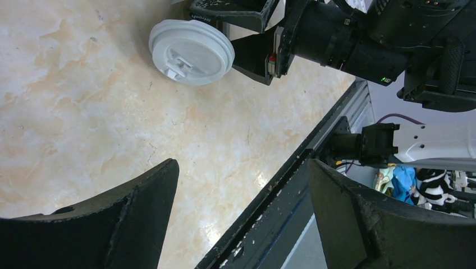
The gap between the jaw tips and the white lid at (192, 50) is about 14.4 cm.
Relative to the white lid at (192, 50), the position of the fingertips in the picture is lower.
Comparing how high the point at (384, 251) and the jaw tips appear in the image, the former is lower.
